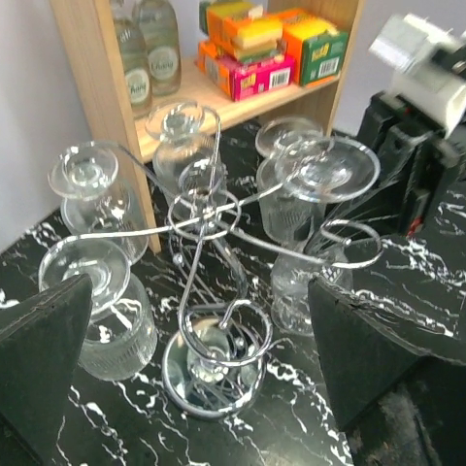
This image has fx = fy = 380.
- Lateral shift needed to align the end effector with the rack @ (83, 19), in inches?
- Left by 5.2 in.
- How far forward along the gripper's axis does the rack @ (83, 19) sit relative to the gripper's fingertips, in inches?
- 14.5 in.
